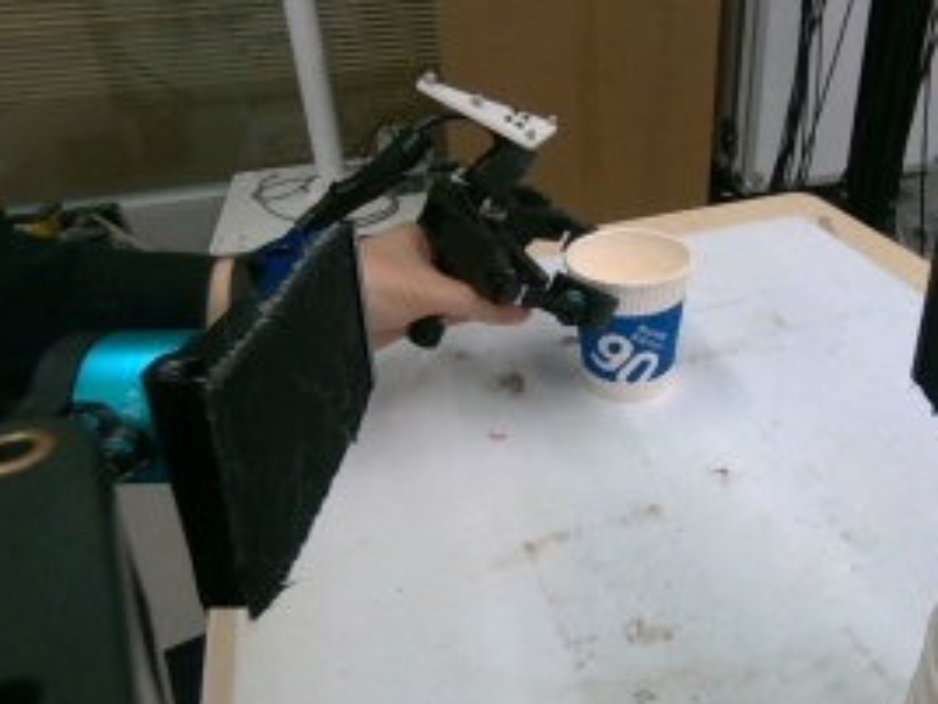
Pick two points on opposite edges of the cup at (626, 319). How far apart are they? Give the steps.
Real size ≈ 11.3 cm
Endpoints: (626, 229), (626, 401)
Apparent size = 401 - 229 = 172 px
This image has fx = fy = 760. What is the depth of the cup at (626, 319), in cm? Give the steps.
Distance = focal length × real size / apparent size = 760 × 11.3 / 172 = 49.9 cm
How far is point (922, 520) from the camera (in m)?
0.394
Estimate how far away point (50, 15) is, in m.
2.116
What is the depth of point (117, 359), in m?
0.079
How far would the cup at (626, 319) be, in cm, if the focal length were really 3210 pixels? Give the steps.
Distance = focal length × real size / apparent size = 3210 × 11.3 / 172 = 210.9 cm
